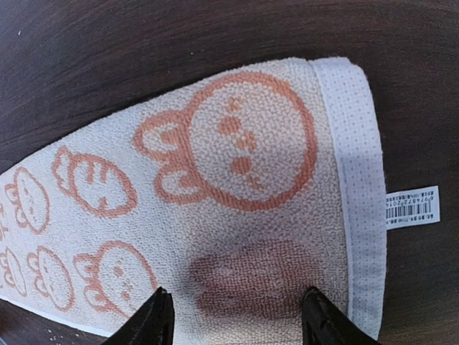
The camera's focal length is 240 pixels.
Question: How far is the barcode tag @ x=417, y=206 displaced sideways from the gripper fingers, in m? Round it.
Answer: Right by 0.08m

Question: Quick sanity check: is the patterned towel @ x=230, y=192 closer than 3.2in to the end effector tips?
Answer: Yes

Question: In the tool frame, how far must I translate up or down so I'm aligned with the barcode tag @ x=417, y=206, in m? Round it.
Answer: Up by 0.04m

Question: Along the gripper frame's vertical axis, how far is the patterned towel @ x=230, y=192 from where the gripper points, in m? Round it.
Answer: Up by 0.04m

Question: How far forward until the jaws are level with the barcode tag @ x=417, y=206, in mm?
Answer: 7mm

